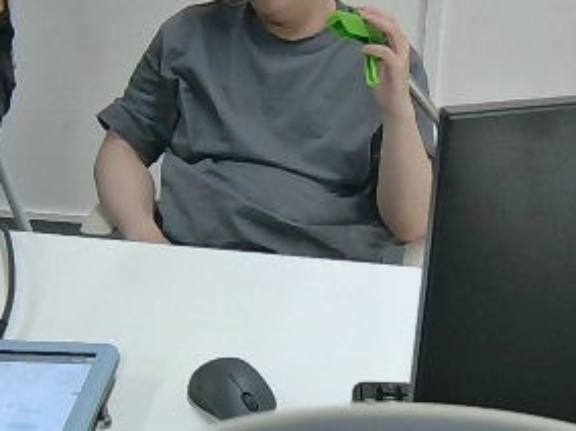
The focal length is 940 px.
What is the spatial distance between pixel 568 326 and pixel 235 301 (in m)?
0.677

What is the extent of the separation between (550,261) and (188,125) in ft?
3.802

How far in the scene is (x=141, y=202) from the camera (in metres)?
1.551

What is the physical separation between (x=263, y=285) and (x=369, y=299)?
0.435 feet

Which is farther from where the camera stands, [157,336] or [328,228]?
[328,228]

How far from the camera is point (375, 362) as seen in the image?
3.312 feet

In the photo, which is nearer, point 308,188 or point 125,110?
point 308,188

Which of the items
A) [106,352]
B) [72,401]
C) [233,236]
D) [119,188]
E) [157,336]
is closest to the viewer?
[72,401]

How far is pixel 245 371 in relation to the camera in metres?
0.939

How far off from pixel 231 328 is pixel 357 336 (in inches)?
5.69

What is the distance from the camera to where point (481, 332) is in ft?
1.555

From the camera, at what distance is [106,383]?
93.7 centimetres

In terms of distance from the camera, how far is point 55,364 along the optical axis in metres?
0.964

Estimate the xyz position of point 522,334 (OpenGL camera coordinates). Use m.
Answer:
(0.121, -0.061, -0.479)

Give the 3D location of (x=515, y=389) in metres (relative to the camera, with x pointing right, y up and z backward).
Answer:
(0.123, -0.094, -0.498)

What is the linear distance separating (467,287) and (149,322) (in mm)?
680

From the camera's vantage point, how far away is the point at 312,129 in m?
1.525

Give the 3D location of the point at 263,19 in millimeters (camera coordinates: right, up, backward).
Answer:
(-39, 315, -1565)

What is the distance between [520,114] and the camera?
0.421 metres

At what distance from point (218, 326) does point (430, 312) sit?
63.3cm

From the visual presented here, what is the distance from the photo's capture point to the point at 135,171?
1597mm

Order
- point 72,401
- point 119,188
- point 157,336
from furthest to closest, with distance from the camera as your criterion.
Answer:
point 119,188, point 157,336, point 72,401
